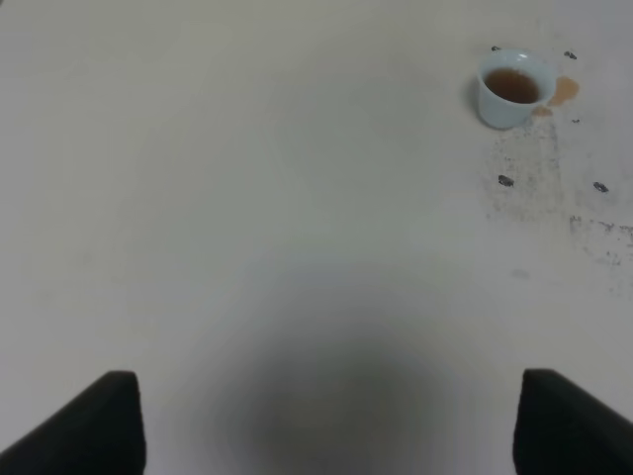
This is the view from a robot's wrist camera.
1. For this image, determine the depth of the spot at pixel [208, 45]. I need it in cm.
approx. 50.5cm
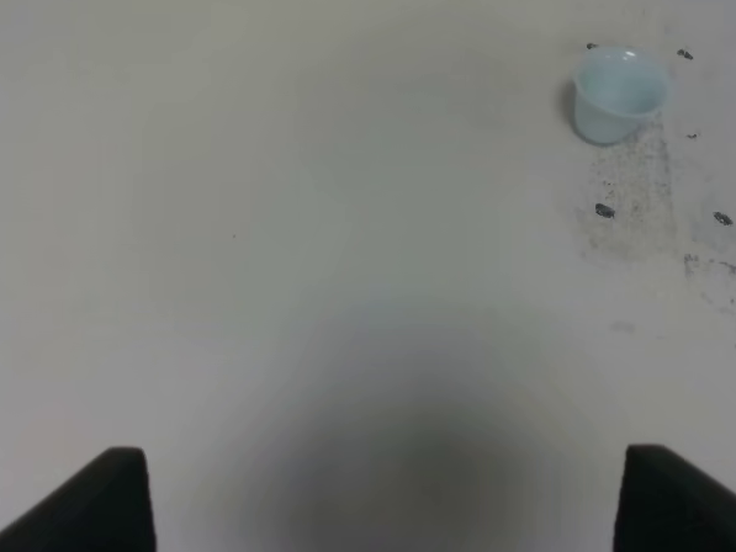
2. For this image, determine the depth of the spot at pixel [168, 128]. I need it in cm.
approx. 46.0cm
